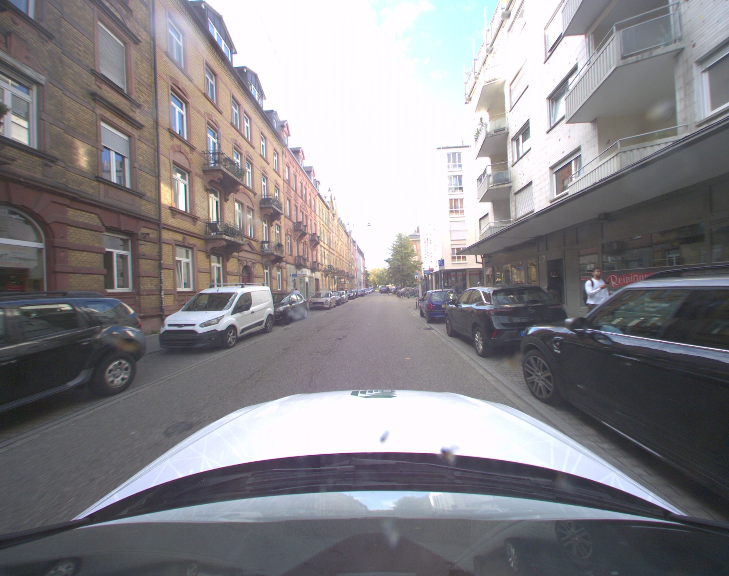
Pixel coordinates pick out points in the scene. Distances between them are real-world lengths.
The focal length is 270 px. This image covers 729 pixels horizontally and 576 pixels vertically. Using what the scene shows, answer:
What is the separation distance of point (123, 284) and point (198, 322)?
19.2ft

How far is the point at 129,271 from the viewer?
1026cm

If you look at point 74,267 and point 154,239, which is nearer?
point 74,267

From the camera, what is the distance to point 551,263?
12.0 meters

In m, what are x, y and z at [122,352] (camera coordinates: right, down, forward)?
(-4.10, 1.08, 4.53)

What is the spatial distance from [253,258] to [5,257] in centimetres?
1223

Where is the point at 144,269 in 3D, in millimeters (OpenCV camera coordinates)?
(-8700, -639, 10545)

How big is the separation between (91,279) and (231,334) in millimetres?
5132

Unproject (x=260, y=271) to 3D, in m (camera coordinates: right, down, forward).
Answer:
(-8.16, -1.10, 20.42)

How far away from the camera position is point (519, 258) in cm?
1432

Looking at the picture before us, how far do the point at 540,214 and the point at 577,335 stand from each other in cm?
773

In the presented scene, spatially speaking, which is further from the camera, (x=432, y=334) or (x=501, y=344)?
(x=432, y=334)

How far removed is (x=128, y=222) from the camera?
9938mm

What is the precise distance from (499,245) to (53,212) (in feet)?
58.0

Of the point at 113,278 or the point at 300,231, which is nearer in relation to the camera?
the point at 113,278

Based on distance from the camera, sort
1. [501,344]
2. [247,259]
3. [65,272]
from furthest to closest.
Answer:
[247,259]
[65,272]
[501,344]

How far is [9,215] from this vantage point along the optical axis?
26.1 ft

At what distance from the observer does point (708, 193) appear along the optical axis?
6.01 metres

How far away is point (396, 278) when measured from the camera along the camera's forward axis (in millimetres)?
54140

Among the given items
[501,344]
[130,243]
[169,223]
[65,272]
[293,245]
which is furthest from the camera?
[293,245]

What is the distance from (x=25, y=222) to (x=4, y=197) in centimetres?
175

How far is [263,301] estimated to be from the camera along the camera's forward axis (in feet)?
33.4

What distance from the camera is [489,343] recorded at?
5499mm
